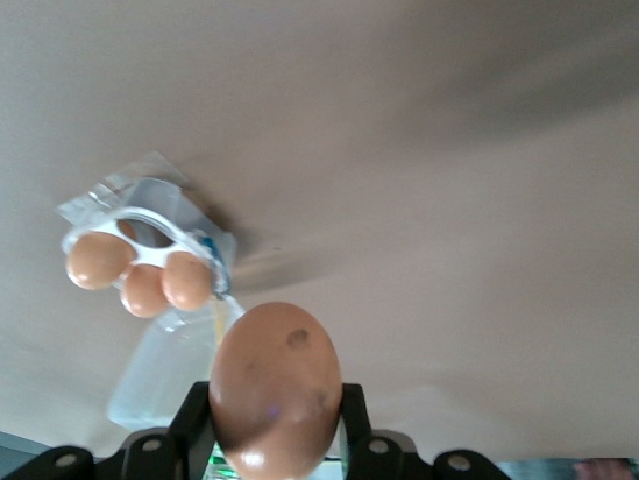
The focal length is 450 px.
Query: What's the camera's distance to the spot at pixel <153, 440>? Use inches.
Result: Roughly 4.5 inches from the viewpoint.
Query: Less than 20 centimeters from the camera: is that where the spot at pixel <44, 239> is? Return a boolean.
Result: False
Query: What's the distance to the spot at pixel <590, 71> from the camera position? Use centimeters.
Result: It's roughly 21.2 centimeters from the lens.
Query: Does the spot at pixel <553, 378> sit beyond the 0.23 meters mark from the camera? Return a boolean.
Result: True
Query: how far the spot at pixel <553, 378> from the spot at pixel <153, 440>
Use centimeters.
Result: Best guess: 46.9 centimeters.
